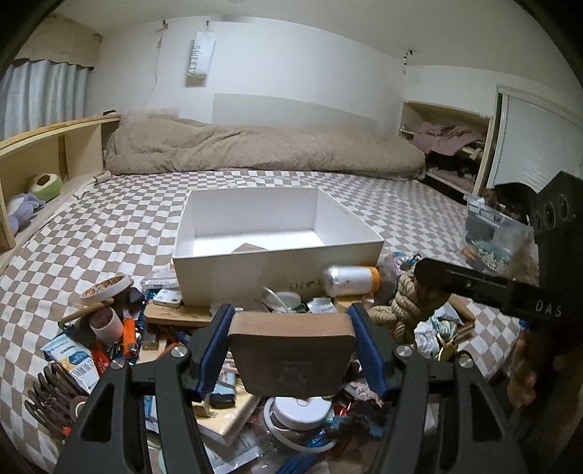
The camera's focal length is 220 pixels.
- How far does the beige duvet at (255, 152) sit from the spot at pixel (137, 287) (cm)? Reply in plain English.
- About 89.5 centimetres, straight-line.
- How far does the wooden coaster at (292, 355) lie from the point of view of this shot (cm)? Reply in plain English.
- That's 9.9 centimetres.
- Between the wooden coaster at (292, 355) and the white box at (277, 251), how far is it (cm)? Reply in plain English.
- About 17.8 centimetres apart.
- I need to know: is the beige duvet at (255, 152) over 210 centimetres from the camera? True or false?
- False.
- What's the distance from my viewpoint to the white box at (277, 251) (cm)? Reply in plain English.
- Roughly 27.0 centimetres.
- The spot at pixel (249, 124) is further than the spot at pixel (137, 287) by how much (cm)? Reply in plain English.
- About 87.8 centimetres further away.
